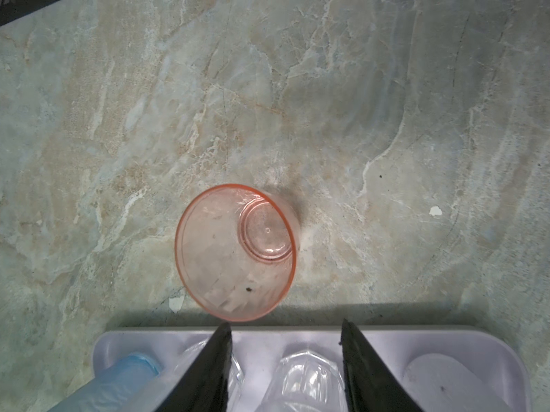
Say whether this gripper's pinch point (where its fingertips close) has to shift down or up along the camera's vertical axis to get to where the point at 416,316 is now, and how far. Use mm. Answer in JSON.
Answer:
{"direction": "down", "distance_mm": 33}

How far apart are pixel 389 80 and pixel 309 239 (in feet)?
0.440

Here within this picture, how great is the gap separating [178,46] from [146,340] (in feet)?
0.903

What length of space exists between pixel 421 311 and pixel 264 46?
9.57 inches

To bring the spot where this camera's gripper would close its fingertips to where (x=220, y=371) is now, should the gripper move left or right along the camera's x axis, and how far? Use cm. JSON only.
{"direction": "left", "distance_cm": 2.1}

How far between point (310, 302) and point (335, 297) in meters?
0.022

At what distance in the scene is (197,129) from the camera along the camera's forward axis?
0.220m

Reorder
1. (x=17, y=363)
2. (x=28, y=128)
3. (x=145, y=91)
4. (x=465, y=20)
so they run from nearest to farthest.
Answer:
1. (x=465, y=20)
2. (x=145, y=91)
3. (x=28, y=128)
4. (x=17, y=363)

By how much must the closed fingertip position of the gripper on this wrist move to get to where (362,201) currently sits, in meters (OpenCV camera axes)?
(0.068, -0.053, 0.091)

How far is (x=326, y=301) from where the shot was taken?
19.9 centimetres

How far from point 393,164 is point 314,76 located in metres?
0.094

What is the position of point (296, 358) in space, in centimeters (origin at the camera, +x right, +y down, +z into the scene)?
(1.9, 12.6, 20.5)

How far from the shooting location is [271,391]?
0.672 feet

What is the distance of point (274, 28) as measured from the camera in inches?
7.70

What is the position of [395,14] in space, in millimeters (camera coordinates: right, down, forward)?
(92, -137, 171)

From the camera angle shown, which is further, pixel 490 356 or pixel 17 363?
pixel 17 363

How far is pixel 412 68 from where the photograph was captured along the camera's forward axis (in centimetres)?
17.1

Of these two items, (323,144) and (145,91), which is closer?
(323,144)

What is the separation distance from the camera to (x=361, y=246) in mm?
188

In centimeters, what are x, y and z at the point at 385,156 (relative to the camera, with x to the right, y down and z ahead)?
(8.8, -3.7, 18.0)

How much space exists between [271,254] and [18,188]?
1.018 ft

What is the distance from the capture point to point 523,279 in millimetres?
161

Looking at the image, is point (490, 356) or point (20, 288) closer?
point (490, 356)

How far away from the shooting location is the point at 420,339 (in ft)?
0.584

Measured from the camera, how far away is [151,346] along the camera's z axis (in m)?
0.247

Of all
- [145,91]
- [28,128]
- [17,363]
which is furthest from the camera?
[17,363]

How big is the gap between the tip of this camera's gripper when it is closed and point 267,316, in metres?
0.126
